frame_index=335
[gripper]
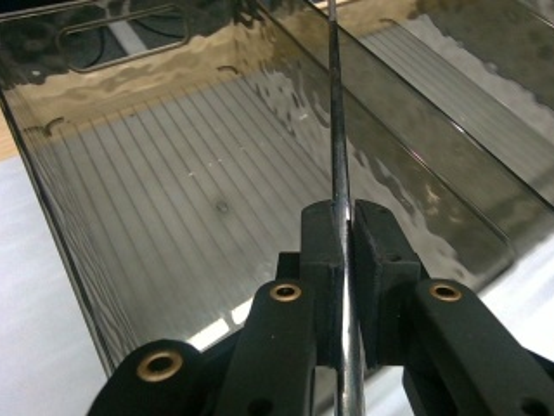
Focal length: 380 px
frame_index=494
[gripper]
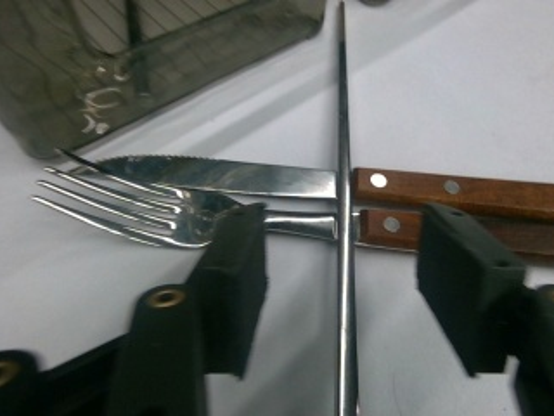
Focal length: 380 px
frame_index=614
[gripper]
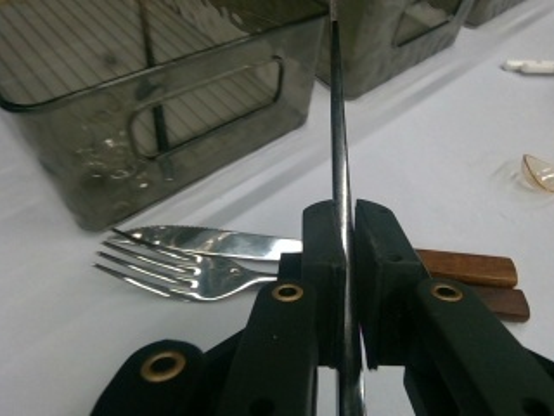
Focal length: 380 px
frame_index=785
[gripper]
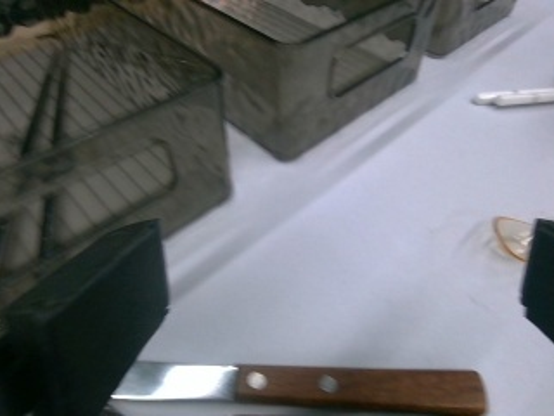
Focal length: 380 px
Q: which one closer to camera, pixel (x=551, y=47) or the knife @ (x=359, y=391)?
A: the knife @ (x=359, y=391)
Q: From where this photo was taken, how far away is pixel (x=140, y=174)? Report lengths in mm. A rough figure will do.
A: ~228 mm
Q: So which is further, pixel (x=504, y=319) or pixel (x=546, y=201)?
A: pixel (x=546, y=201)
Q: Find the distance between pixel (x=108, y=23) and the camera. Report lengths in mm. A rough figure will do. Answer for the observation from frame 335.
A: ~253 mm
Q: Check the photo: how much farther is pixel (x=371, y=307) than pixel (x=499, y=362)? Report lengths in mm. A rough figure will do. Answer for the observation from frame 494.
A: ~55 mm
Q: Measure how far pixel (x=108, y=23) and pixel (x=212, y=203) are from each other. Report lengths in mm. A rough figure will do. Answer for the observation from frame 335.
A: ~135 mm
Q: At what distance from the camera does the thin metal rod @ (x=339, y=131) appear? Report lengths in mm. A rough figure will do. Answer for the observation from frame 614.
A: ~118 mm
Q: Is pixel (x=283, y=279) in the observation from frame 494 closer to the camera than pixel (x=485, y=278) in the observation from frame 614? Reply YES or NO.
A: YES
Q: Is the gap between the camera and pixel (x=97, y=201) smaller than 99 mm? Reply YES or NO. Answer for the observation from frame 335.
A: NO
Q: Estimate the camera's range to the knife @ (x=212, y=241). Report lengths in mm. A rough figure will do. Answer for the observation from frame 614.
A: ~193 mm
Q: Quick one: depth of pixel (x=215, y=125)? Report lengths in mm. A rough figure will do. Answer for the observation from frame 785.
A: ~175 mm
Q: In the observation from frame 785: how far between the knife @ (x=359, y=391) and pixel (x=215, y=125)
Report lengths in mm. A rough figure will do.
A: ~128 mm
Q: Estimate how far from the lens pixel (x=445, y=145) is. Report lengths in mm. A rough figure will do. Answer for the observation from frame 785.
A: ~245 mm
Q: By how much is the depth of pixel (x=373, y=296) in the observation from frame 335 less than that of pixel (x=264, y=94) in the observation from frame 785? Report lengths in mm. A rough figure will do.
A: 134 mm
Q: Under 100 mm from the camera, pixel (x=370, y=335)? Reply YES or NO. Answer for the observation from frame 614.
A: YES
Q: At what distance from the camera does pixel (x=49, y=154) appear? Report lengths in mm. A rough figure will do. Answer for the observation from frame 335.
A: ~264 mm
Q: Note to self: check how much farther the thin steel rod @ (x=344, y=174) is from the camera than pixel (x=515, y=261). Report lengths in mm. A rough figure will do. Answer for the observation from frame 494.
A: ~79 mm
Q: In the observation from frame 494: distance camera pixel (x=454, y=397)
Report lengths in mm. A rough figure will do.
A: ~109 mm
